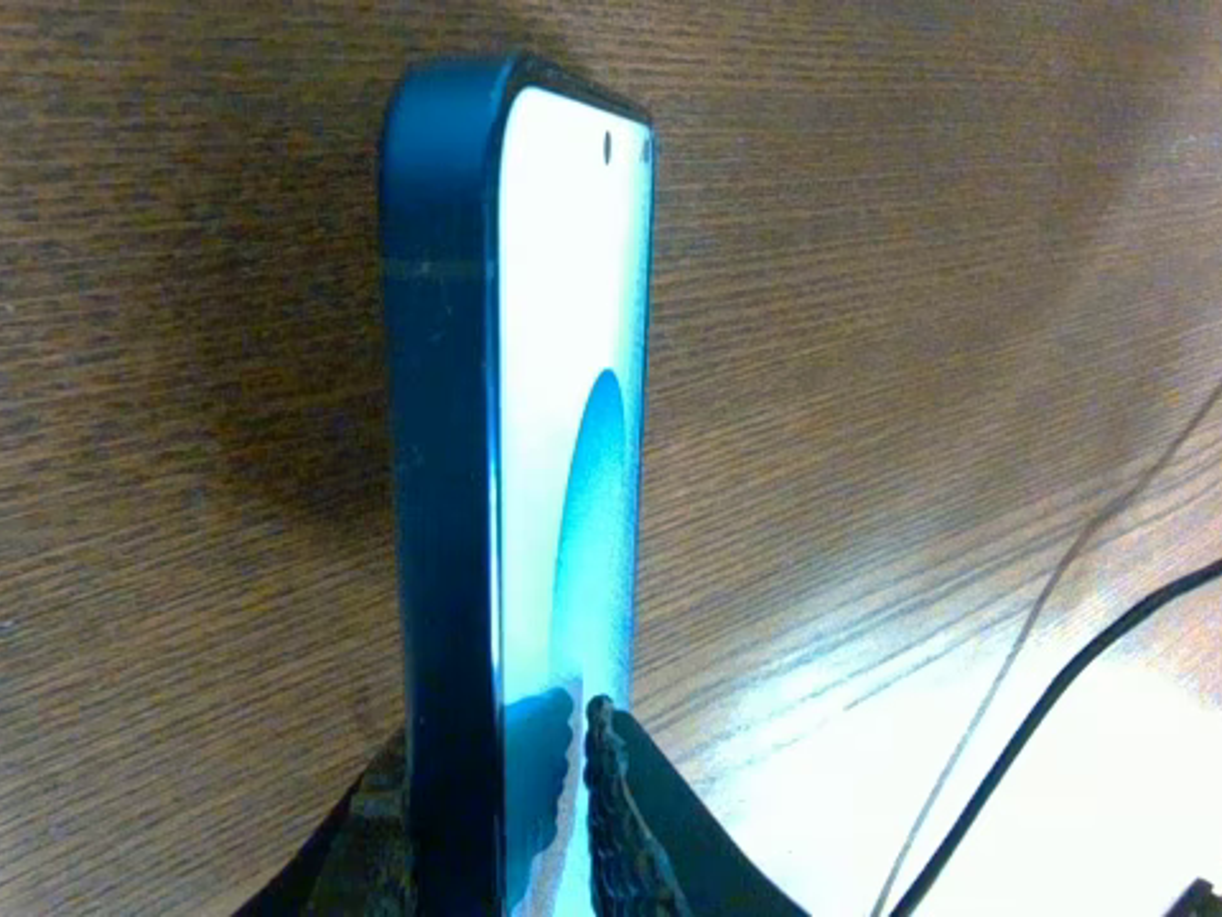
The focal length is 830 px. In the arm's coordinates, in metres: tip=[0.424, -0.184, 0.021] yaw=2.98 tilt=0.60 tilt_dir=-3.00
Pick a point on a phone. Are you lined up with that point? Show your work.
Phone: at (530, 663)
Where the gripper would land if lowered straight down: (404, 639)
Offset right in the picture ≈ -0.012 m (as if seen from straight overhead; perspective puts the point's pixel right of the landing spot)
Offset up in the picture ≈ 0.025 m (as if seen from straight overhead; perspective puts the point's pixel below the landing spot)
Picture right, in the arm's axes = (cos(yaw), sin(yaw)) = (cos(2.98), sin(2.98)) = (-0.987, 0.161)
Picture up, in the arm's axes = (-sin(yaw), cos(yaw)) = (-0.161, -0.987)
Move = offset right × picture right + offset up × picture up = -0.012 × (-0.987, 0.161) + 0.025 × (-0.161, -0.987) = (0.008, -0.027) m
New position = tip + move = (0.424, -0.184) + (0.008, -0.027) = (0.432, -0.211) m
Length of the move = √(0.008² + (-0.027)²) = 0.028 m
Lined up (within 0.02 m)? 0.028 ≥ 0.02, so no
